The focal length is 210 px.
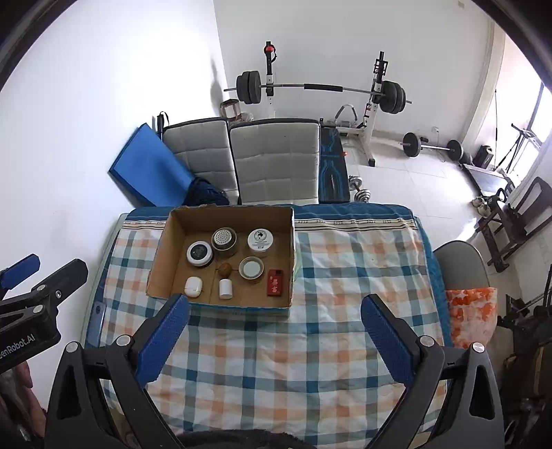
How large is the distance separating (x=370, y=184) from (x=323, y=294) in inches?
59.47

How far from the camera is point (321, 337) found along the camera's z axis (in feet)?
1.466

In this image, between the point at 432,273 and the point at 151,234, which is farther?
the point at 151,234

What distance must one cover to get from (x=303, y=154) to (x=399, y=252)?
58.4cm

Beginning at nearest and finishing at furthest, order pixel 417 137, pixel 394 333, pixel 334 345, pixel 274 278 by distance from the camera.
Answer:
pixel 394 333 < pixel 334 345 < pixel 274 278 < pixel 417 137

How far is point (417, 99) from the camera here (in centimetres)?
157.5

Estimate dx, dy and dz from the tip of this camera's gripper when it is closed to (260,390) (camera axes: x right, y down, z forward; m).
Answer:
(-0.031, 0.309, 0.254)

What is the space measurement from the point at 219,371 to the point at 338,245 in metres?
0.452

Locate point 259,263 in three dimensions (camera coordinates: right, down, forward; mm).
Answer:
(-38, 70, 532)

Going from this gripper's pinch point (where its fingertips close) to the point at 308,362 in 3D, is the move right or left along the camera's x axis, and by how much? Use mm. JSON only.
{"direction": "right", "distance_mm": 76}

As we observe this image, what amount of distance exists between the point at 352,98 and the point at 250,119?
1082 millimetres

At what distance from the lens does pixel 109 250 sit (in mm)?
633

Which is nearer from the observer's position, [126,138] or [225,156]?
[126,138]

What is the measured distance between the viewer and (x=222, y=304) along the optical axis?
0.501m

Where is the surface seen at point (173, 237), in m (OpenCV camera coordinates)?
(-0.281, 0.007, 0.547)

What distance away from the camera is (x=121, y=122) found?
630 mm

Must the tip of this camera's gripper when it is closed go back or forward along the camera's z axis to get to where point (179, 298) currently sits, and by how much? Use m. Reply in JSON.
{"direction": "back", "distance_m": 0.028}

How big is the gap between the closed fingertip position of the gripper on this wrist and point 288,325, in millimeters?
382

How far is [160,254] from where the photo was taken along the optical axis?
0.480 m

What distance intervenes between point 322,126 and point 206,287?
197.9cm

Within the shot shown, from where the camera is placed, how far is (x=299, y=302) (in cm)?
49.7

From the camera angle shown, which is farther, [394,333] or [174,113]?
[174,113]

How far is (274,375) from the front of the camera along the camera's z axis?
40.4cm

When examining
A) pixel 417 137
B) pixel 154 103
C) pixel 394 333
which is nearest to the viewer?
pixel 394 333

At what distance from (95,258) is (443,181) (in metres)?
2.836

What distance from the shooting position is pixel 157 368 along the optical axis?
0.069 m

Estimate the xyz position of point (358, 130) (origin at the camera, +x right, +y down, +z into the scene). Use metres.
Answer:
(0.915, -1.139, 1.982)
